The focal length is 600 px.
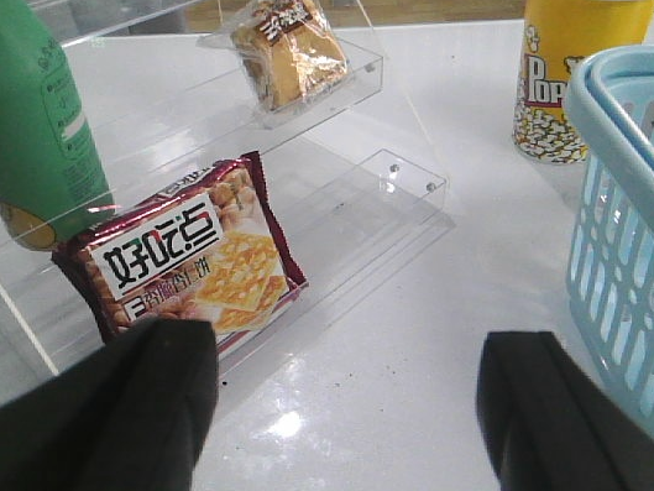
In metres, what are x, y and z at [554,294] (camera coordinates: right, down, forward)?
(0.178, 0.039, 0.469)

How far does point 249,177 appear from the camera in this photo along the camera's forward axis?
42.9 cm

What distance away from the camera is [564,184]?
56.9 centimetres

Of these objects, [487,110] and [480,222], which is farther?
[487,110]

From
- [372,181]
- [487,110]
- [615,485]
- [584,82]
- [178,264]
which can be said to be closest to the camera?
[615,485]

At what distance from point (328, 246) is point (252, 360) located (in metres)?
0.129

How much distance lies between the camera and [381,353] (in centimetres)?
43.9

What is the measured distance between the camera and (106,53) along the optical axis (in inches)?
32.45

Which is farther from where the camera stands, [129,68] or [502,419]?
[129,68]

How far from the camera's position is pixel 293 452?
38.8cm

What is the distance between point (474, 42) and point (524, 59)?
0.260 metres

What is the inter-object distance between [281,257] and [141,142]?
278mm

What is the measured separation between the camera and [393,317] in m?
0.462

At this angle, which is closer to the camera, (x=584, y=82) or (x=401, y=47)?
(x=584, y=82)

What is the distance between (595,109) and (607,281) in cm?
11.5

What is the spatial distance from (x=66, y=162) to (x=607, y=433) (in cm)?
35.3

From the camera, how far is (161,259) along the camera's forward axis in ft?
1.300

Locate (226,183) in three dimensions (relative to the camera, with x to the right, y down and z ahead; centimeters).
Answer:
(-6.9, -4.3, 42.0)

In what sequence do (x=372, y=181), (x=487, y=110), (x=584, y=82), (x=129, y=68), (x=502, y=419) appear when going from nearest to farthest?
(x=502, y=419) < (x=584, y=82) < (x=372, y=181) < (x=487, y=110) < (x=129, y=68)

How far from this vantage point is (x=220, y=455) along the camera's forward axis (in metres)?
0.390

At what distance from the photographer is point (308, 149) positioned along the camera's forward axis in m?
0.641

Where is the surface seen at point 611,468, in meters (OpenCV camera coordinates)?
(0.035, 0.027, 0.074)

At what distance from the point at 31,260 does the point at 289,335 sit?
24.2 cm
